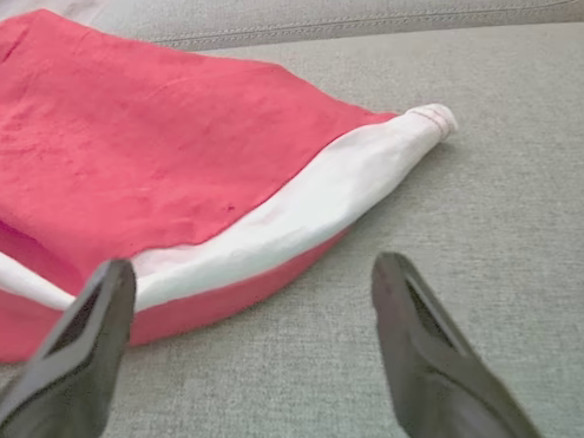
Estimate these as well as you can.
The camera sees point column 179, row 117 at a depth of 23.7 centimetres.
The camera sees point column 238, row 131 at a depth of 23.4 centimetres.
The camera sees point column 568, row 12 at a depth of 58.8 centimetres.
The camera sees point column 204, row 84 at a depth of 24.7 centimetres.
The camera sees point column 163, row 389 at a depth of 18.1 centimetres.
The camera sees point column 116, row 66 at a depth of 25.0 centimetres.
